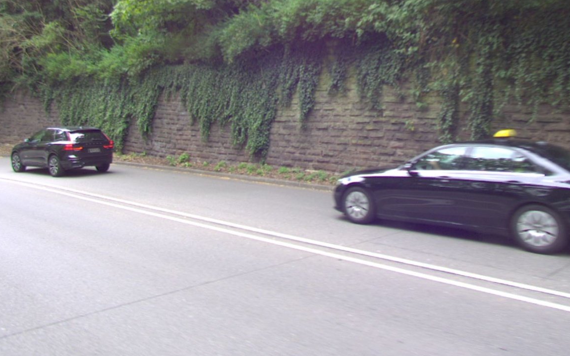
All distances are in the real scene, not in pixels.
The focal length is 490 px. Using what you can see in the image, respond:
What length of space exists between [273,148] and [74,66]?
43.8 feet

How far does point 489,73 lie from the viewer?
10.2 metres

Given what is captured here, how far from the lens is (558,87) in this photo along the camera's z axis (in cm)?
920

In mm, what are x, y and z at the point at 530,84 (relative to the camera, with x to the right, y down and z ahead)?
(4965, -1834, 9644)

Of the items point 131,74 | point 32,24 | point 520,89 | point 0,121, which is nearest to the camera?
point 520,89

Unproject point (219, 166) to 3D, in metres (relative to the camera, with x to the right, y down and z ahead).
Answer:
(-2.23, -0.42, 17.20)

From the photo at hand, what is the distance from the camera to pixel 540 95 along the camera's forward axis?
372 inches

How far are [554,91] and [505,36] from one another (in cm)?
152

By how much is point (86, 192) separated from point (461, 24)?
10412 millimetres

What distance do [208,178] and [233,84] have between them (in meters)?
3.15

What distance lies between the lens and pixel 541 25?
9.46 metres

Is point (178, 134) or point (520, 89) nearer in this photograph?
point (520, 89)

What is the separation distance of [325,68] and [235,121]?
4.08 m

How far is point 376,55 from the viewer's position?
40.1ft

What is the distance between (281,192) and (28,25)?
20.7 m

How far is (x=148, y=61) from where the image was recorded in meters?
19.7

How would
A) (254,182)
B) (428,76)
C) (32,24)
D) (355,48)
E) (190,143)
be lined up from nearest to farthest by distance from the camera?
(428,76) → (355,48) → (254,182) → (190,143) → (32,24)

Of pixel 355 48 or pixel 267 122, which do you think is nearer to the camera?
pixel 355 48

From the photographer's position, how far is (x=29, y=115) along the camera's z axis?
27161 millimetres

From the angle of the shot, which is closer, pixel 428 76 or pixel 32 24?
pixel 428 76

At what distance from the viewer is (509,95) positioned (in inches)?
392

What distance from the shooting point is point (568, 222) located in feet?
20.0

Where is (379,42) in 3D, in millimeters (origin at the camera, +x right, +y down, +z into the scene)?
(2414, -3349, 12229)
